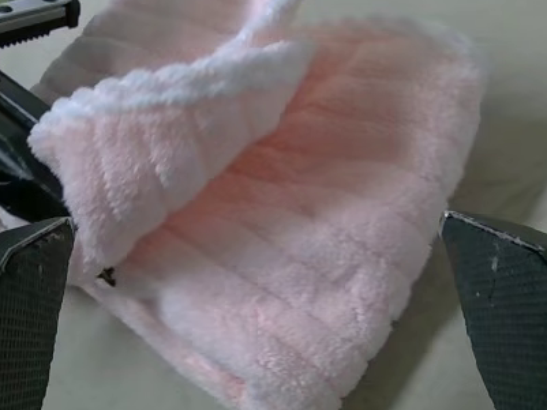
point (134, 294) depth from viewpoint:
14.7cm
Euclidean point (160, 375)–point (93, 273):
4.7cm
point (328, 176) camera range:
15.3cm
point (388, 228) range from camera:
14.0cm
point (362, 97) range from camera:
16.4cm
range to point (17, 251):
7.2cm
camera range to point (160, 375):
16.0cm
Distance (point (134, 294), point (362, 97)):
8.8cm
